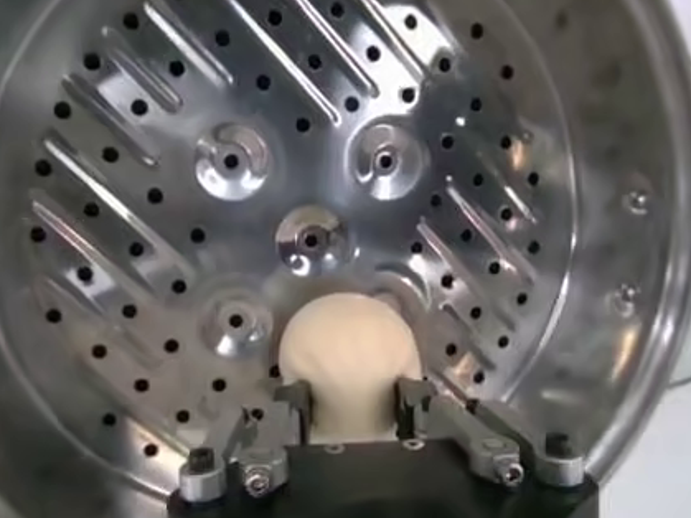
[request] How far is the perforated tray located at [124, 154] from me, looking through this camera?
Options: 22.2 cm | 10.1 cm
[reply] 22.2 cm
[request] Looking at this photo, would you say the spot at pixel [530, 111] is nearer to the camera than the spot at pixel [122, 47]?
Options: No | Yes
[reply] No
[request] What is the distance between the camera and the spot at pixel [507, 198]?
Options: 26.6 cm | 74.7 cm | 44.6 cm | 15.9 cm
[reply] 26.6 cm
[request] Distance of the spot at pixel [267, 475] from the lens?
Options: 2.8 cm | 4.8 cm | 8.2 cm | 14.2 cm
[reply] 14.2 cm
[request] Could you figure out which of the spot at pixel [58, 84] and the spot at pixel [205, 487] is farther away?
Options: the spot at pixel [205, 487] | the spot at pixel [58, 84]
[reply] the spot at pixel [58, 84]
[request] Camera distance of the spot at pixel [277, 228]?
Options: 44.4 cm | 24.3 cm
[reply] 24.3 cm
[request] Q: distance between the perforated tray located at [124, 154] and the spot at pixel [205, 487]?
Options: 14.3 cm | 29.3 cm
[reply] 14.3 cm
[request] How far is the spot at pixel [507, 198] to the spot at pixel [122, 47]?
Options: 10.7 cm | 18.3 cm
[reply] 18.3 cm
